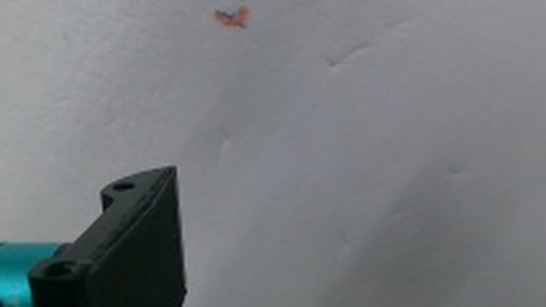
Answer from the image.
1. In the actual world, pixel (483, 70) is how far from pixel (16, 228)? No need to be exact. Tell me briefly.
As the crow flies, pixel (483, 70) to pixel (16, 228) is 0.14 m.
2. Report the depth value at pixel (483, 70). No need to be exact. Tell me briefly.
The z-distance from the camera to pixel (483, 70) is 0.14 m.
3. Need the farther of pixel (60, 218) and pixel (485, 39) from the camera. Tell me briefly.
Comparing how far pixel (60, 218) and pixel (485, 39) are from the camera, the farther is pixel (60, 218).
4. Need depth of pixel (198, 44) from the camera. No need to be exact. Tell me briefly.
The camera is separated from pixel (198, 44) by 0.15 m.
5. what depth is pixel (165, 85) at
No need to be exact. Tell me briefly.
The camera is separated from pixel (165, 85) by 0.15 m.
